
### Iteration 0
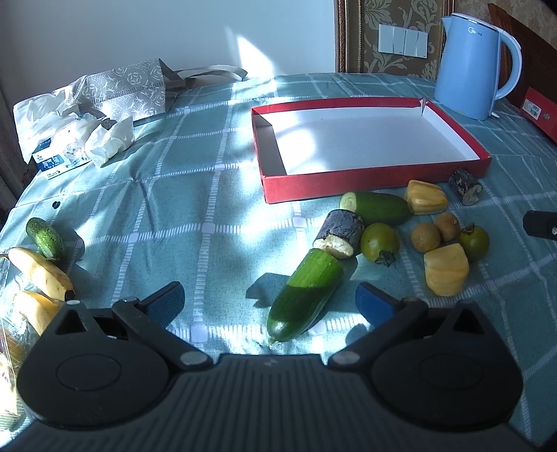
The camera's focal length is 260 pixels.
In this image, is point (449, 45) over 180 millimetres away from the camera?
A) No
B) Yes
B

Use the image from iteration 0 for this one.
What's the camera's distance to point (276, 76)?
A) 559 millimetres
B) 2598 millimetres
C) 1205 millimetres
A

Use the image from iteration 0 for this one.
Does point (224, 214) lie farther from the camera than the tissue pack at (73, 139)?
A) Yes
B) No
B


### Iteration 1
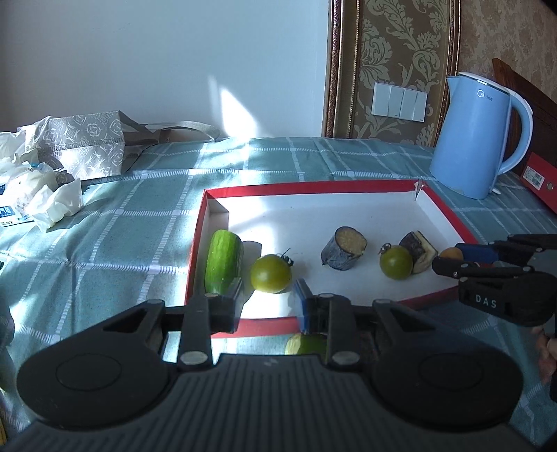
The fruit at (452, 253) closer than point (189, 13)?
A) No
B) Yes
B


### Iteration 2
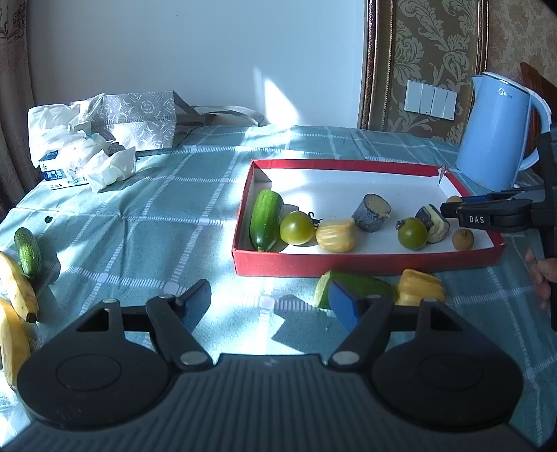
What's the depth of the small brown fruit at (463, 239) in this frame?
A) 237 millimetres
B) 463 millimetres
A

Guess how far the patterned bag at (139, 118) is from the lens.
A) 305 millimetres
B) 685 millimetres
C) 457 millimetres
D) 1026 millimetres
C


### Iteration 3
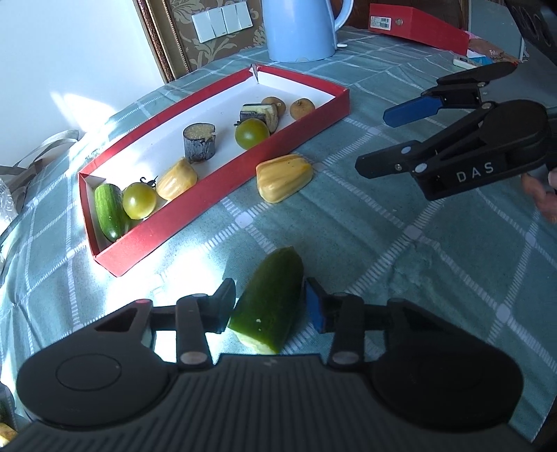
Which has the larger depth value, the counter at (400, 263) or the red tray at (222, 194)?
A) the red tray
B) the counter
A

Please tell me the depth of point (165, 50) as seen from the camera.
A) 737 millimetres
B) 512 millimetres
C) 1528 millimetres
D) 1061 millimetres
B

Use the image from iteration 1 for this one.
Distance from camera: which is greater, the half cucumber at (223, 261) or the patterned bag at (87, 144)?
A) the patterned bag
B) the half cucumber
A

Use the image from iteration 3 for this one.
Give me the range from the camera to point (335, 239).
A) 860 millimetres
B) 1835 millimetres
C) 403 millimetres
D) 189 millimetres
D

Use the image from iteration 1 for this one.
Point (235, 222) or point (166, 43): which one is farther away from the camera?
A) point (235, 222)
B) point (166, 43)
B

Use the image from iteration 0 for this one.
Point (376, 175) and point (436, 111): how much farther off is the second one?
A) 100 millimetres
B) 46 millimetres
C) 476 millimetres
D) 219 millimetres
A

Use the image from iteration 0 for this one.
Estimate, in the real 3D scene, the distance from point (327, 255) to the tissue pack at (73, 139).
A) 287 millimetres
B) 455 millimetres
B

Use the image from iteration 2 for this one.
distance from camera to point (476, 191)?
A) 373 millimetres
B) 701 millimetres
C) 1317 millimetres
A

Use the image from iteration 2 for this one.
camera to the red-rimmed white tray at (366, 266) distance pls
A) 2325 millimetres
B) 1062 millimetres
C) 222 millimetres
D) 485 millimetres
C

